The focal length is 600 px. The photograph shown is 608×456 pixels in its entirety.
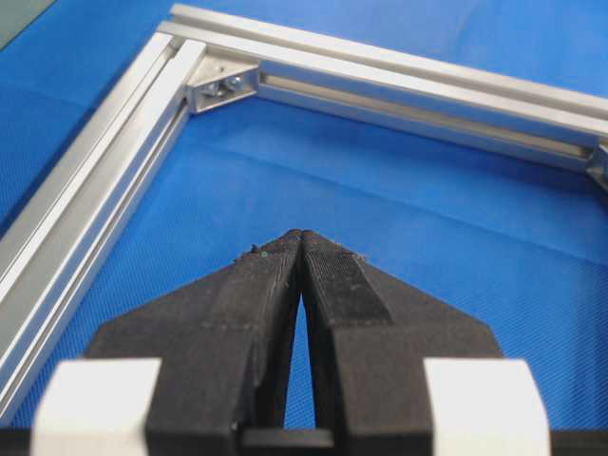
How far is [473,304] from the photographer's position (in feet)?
0.863

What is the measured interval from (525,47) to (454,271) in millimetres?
192

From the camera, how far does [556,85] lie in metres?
0.365

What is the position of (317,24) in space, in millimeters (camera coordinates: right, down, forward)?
(16, -129, 388)

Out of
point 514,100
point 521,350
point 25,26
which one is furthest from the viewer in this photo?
point 25,26

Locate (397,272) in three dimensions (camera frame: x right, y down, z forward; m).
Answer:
(0.047, 0.021, 0.271)

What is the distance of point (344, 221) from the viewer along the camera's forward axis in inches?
11.32

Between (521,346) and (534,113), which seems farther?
(534,113)

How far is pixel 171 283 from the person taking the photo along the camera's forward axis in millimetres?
259

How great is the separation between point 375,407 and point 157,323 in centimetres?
3.1

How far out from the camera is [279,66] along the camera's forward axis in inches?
12.64

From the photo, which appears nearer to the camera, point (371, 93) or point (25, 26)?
point (371, 93)

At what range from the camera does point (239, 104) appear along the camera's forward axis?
335 millimetres

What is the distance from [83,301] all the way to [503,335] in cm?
17.6

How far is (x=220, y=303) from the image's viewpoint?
3.46 inches

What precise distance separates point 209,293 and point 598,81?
35.7 cm

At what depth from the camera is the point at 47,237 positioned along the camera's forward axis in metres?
0.245

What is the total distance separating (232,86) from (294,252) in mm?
207

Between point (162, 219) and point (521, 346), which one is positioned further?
point (162, 219)

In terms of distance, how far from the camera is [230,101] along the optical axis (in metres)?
0.328

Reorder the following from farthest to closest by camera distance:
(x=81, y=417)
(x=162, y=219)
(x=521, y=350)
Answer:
(x=162, y=219)
(x=521, y=350)
(x=81, y=417)

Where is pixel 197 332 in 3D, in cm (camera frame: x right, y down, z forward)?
(-1.2, 1.4, 7.6)

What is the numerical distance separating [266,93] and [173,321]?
0.885ft
